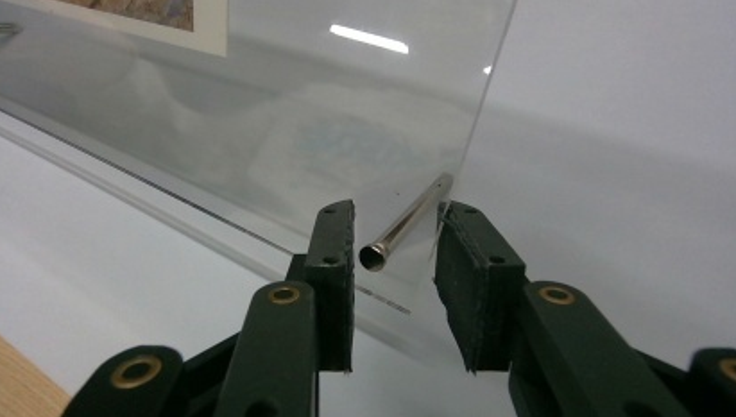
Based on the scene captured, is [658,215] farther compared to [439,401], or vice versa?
[658,215]

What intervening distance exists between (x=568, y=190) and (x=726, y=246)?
52 millimetres

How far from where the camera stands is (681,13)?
19.8 centimetres

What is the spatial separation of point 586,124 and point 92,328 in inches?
8.66

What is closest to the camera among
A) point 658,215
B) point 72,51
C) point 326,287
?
point 326,287

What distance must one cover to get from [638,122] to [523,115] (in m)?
0.047

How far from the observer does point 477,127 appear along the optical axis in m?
0.173

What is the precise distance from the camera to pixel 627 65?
0.184 m

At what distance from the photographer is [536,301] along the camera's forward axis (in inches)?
2.73

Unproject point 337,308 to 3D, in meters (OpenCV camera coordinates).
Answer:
(-0.006, 0.020, 0.078)

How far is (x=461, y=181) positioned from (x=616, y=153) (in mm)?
65

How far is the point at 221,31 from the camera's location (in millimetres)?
230

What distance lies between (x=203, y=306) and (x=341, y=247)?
0.292 feet

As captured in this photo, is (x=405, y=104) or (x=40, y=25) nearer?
(x=405, y=104)

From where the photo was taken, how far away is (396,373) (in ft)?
0.412

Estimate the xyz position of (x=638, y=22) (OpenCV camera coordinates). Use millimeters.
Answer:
(138, -95, 198)

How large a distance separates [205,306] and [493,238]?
0.368ft

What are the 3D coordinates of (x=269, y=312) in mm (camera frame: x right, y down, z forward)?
(-17, 18, 67)

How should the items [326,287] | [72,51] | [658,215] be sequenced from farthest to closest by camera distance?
[72,51], [658,215], [326,287]

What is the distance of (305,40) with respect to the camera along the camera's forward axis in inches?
8.67

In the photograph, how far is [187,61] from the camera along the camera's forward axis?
22.4 centimetres

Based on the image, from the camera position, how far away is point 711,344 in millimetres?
120

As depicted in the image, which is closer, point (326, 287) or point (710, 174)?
point (326, 287)
